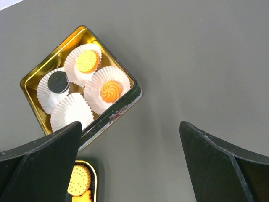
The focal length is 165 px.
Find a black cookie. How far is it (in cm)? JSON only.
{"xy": [58, 81], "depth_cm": 33.5}
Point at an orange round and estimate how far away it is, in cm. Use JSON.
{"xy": [87, 61], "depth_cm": 32.6}
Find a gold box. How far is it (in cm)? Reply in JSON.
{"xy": [29, 78], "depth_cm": 31.9}
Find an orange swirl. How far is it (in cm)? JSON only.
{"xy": [111, 91], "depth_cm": 29.9}
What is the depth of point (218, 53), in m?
0.279
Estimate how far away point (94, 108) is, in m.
0.292
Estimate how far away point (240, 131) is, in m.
0.243
